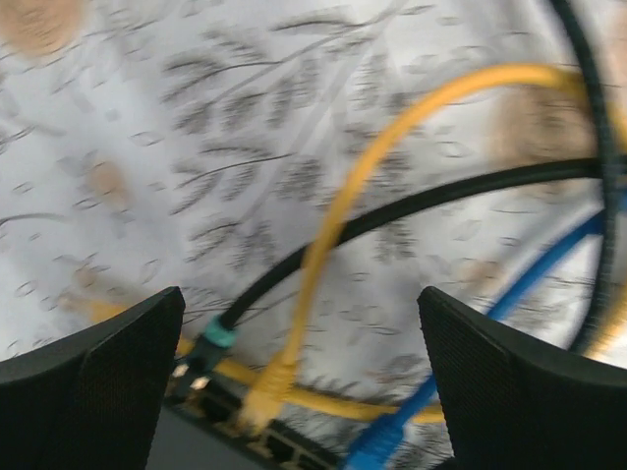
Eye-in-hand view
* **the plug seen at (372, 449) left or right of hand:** Right.
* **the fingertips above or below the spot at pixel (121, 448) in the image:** Above.
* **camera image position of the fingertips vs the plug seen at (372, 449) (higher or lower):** Higher.
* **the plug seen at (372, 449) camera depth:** 6 inches.
